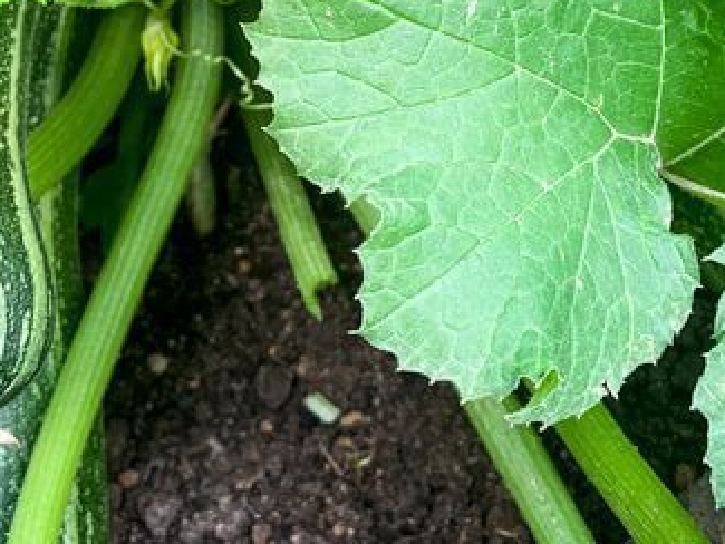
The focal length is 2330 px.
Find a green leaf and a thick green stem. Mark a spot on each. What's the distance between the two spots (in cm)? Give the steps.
Green leaf: at (532, 39), depth ≈ 74.4 cm
Thick green stem: at (123, 277), depth ≈ 87.6 cm
Gap across the image ≈ 16.7 cm
Depth gap = 87.6 - 74.4 = 13.2 cm
Straight-line distance = √(gap across the image² + depth gap²) = √(16.7² + 13.2²) = 21.3 cm
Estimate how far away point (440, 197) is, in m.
0.727
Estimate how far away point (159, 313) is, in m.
0.997
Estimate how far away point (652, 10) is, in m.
0.753
